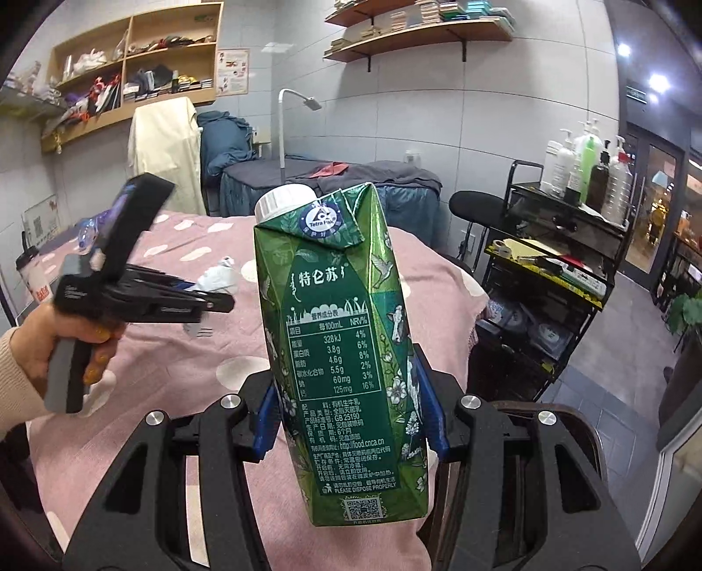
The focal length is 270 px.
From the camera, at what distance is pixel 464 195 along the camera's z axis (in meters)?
1.007

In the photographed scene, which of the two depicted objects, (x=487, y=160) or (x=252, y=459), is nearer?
(x=252, y=459)

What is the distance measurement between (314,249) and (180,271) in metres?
0.445

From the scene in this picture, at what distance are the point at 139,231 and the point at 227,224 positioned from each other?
1.769ft

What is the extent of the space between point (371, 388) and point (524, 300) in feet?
2.504

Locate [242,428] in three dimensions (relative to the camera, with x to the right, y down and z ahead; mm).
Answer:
(-33, 43, 69)

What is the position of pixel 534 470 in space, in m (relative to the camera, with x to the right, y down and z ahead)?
(0.048, 0.049, 0.046)

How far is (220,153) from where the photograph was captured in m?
1.953

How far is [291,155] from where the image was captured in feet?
7.703

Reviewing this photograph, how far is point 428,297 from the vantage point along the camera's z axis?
0.322 meters

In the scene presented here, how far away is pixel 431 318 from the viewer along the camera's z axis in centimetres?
29.2

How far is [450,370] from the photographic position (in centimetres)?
24.9

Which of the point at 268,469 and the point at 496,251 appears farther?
the point at 496,251

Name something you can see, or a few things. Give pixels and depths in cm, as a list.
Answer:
- green milk carton (342, 352): 7.7 cm

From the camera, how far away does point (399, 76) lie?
3.863ft

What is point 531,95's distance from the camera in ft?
2.329

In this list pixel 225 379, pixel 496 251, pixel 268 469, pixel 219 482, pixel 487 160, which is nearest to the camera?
pixel 219 482

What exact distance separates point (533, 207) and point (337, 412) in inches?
27.87
